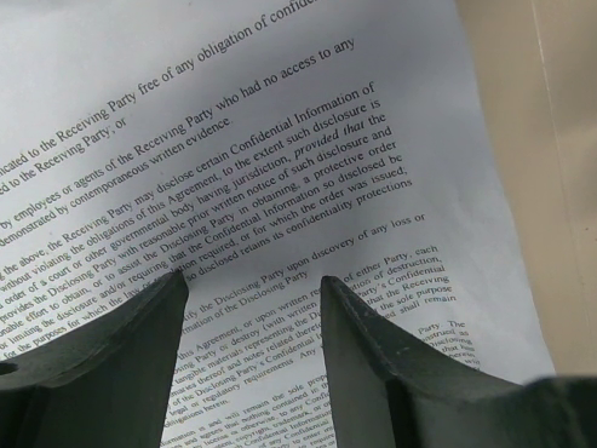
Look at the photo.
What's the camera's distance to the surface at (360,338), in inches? 3.7 inches or so.
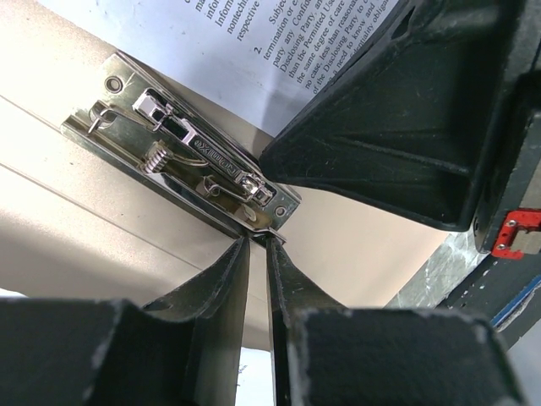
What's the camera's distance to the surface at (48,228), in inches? 4.9 inches or so.
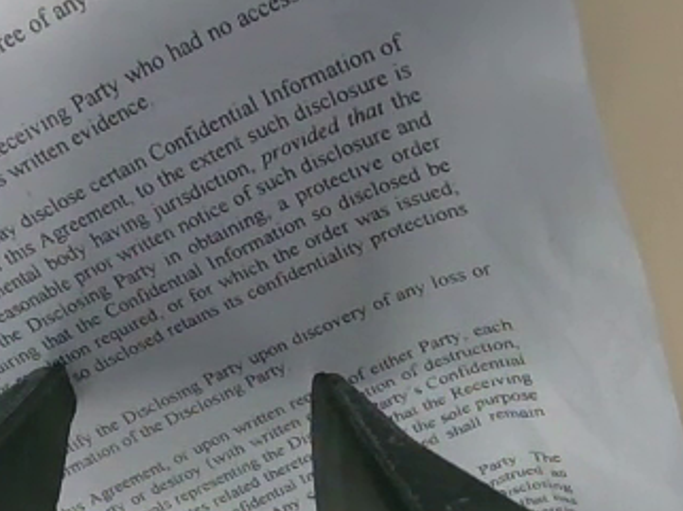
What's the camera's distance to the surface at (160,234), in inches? 5.4 inches or so.
